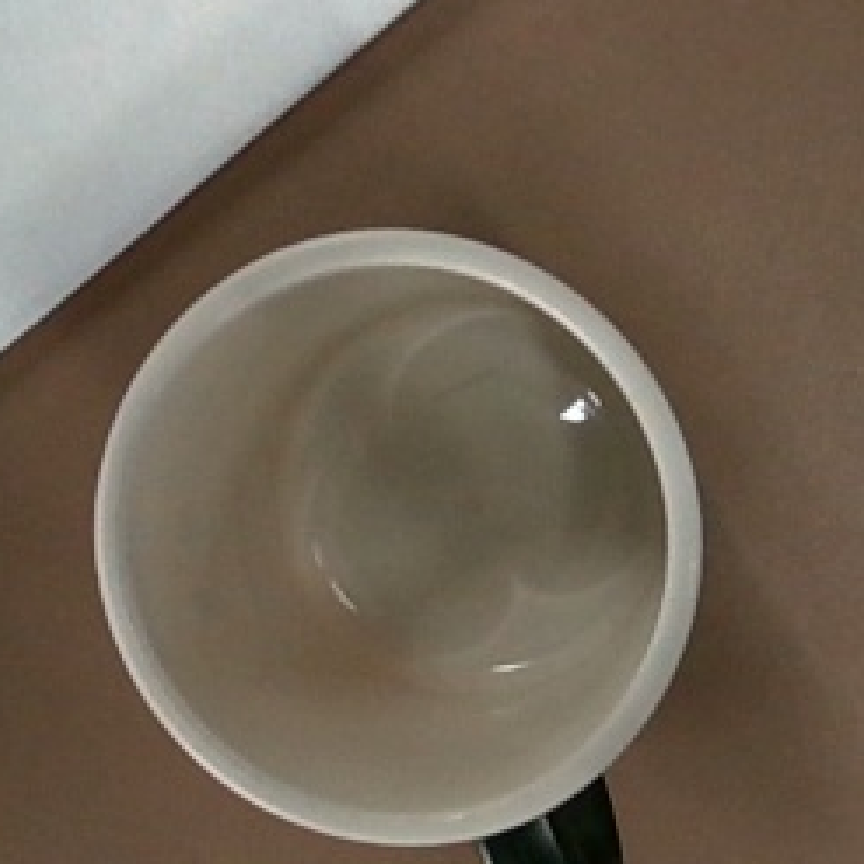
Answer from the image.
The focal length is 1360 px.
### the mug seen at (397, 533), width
~0.096 meters

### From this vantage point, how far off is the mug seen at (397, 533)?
~0.293 meters

